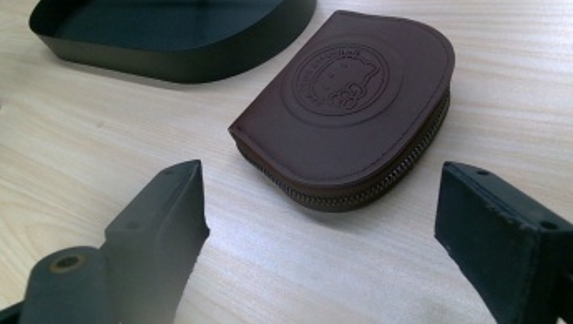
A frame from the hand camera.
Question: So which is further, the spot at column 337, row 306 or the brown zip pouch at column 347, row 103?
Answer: Looking at the spot at column 337, row 306 and the brown zip pouch at column 347, row 103, the one further back is the brown zip pouch at column 347, row 103.

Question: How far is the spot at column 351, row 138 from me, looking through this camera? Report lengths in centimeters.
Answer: Seen from the camera, the spot at column 351, row 138 lies at a depth of 15.8 centimeters.

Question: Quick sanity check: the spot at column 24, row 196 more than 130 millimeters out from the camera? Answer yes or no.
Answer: Yes

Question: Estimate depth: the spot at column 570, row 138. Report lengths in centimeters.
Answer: The distance between the lens and the spot at column 570, row 138 is 16.0 centimeters.

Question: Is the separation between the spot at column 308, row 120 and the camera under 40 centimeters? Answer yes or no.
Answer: Yes

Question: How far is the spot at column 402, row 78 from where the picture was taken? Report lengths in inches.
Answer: The spot at column 402, row 78 lies at roughly 6.6 inches from the camera.

